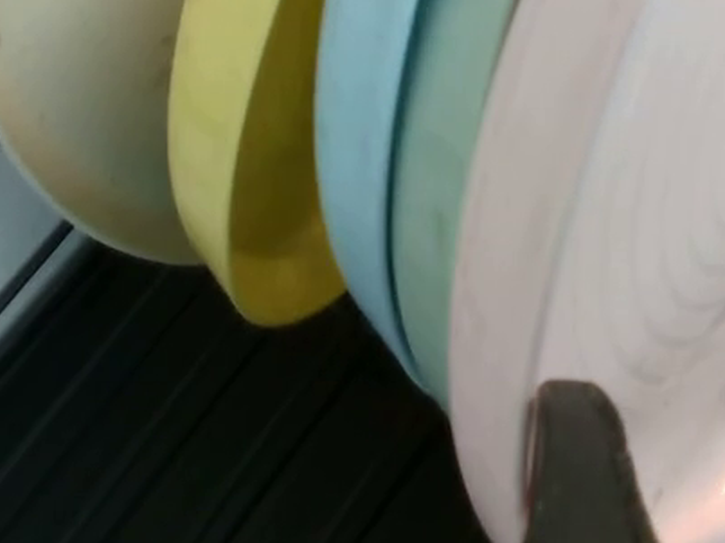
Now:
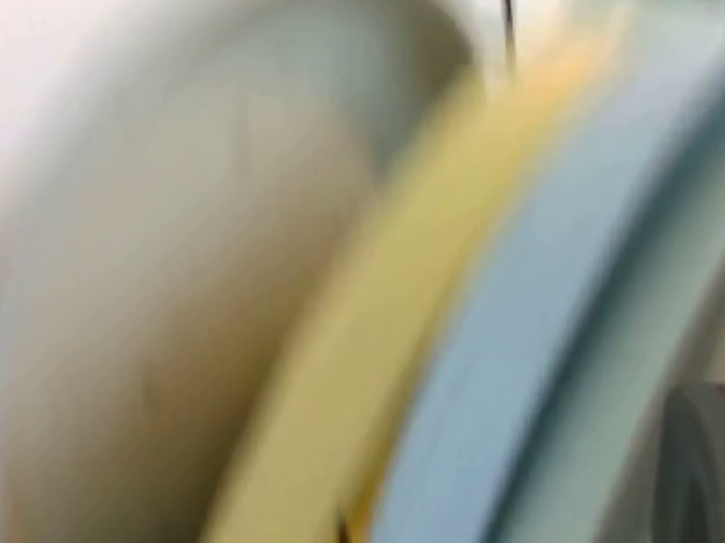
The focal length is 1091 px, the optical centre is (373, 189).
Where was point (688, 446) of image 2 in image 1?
on the gripper
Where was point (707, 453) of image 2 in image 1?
on the gripper
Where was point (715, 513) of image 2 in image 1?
on the gripper
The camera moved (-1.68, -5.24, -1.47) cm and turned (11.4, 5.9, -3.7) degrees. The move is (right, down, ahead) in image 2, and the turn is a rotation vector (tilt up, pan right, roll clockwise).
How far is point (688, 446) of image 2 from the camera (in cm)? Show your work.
In image 1: it moves with the camera, so can't triangulate
Depth by eye ≈ 10.4 cm
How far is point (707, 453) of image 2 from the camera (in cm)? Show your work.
In image 1: it moves with the camera, so can't triangulate
Depth by eye ≈ 9.7 cm
